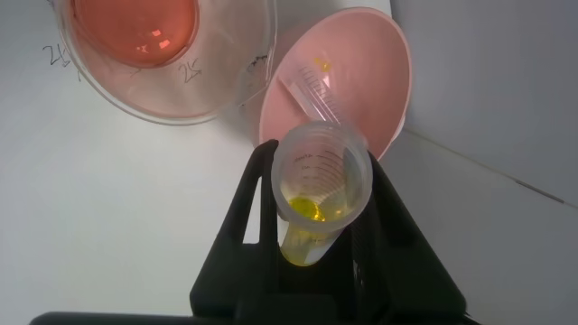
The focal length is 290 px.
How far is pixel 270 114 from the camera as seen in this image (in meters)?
0.265

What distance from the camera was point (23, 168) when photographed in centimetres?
19.1

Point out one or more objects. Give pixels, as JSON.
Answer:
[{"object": "clear empty tube", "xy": [312, 88]}]

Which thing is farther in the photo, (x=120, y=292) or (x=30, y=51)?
(x=120, y=292)

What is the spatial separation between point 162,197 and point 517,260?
0.394 meters

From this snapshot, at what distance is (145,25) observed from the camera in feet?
0.616

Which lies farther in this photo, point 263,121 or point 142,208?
point 142,208

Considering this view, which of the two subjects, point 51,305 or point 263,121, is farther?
point 51,305

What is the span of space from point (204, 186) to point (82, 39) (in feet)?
0.481

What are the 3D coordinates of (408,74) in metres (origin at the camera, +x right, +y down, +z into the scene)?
(0.103, -0.077, 0.246)

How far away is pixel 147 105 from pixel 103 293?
18.6cm

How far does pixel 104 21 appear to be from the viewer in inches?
6.88

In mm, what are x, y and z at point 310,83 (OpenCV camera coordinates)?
(22, -77, 275)

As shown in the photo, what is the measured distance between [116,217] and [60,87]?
0.110m

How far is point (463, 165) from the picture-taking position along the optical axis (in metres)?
0.374

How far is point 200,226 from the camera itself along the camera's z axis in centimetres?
29.6

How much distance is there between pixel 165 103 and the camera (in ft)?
0.725

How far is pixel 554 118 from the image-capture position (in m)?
0.244
